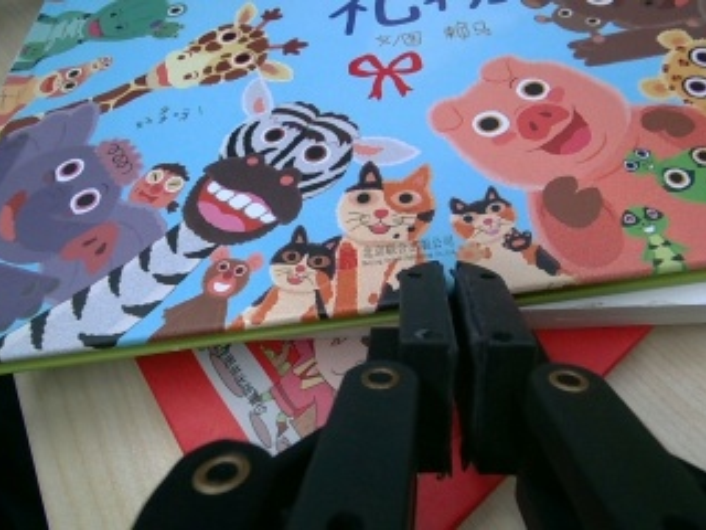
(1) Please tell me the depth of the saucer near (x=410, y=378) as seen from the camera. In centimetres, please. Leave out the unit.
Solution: No saucer in this image
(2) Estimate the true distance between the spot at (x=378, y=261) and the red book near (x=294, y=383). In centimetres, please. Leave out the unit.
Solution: 3.3
